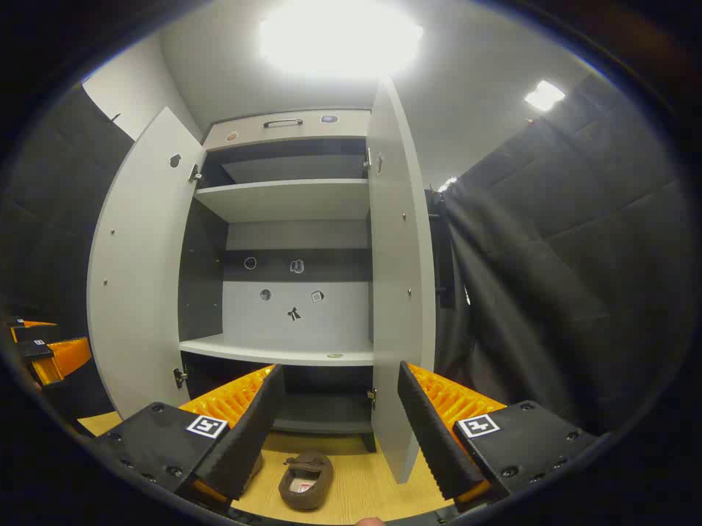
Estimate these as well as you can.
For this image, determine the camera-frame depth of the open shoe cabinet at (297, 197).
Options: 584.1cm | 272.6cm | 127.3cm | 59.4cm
59.4cm
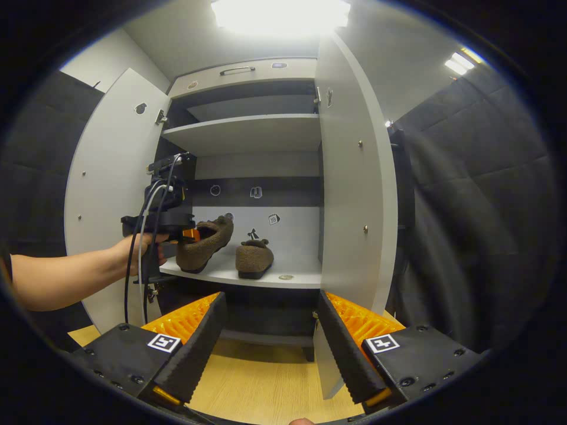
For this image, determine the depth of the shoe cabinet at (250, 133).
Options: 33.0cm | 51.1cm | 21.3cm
51.1cm
